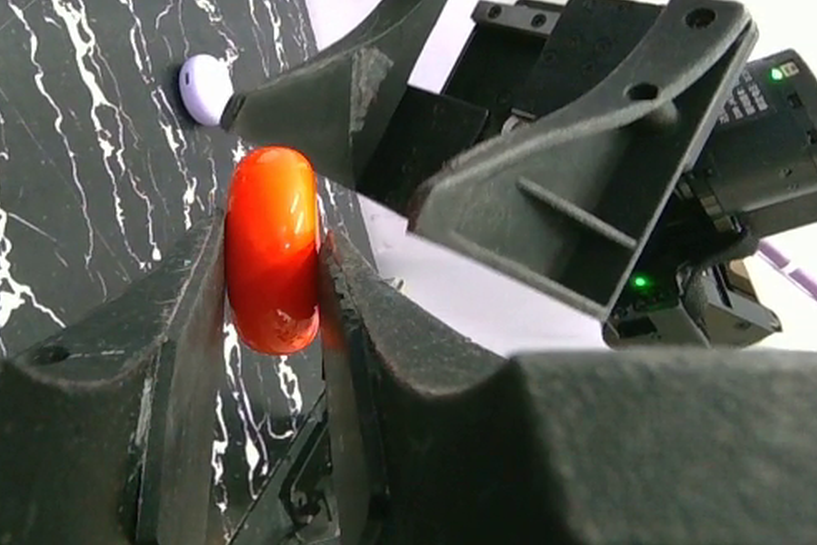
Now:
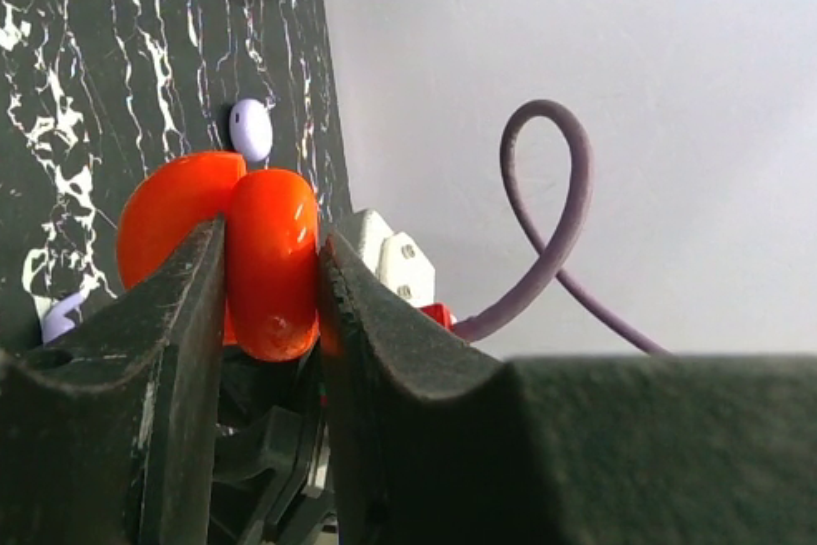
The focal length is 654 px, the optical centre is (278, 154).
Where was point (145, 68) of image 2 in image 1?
[56, 38]
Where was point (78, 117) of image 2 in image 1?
out of view
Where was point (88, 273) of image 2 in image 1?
[6, 290]
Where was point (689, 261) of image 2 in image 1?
hidden
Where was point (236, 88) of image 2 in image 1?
[185, 45]
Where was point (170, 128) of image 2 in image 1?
[100, 103]
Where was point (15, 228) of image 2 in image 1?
out of view
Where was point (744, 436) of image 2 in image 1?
on the gripper
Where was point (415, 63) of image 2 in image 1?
out of view
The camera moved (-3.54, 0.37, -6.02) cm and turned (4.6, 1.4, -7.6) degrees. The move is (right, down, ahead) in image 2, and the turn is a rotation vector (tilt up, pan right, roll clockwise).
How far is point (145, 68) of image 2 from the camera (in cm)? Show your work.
Match in image 1: (56, 38)
Lens distortion: small
Without the rotation = (56, 38) rotated by (-4.6, -1.4, 7.6) degrees = (55, 61)
Parallax in x = 55 − 145 = -90 px
Pixels from centre = 55 − 278 = -223 px
Depth = (focal length × move right − pixels from centre × move ahead) ÷ parallax = (654 × (-3.54) − (-223) × (-6.02)) ÷ (-90) = (-2315.16 − 1342.46) ÷ (-90) = -3657.62 ÷ (-90) = 40.6 cm
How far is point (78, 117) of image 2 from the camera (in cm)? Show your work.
Match in image 1: out of view, so can't triangulate
Depth by eye ≈ 33.9 cm
